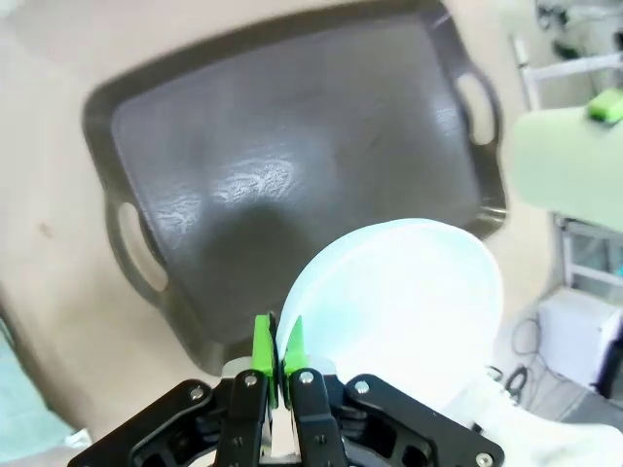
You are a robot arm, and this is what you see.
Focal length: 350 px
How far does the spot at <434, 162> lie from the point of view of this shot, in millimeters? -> around 366 mm
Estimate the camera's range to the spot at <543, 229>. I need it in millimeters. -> around 450 mm
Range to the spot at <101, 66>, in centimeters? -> around 26.0 cm
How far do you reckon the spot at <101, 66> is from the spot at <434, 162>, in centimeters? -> around 35.5 cm
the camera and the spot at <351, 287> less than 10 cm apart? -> no
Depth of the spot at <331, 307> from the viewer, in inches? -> around 6.1 in
